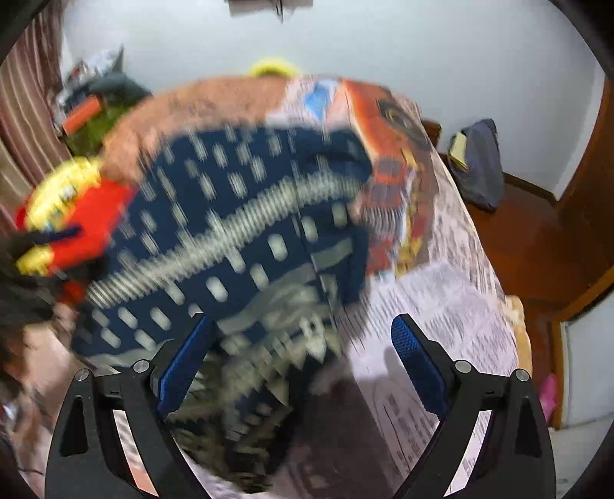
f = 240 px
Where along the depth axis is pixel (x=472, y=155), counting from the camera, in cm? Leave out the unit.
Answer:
86.2
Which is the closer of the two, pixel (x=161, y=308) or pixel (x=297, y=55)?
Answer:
pixel (x=161, y=308)
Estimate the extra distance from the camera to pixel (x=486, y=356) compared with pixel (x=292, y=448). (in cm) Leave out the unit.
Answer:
2.4
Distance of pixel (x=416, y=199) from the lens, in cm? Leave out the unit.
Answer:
30.5
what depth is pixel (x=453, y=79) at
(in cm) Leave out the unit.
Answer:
74.2
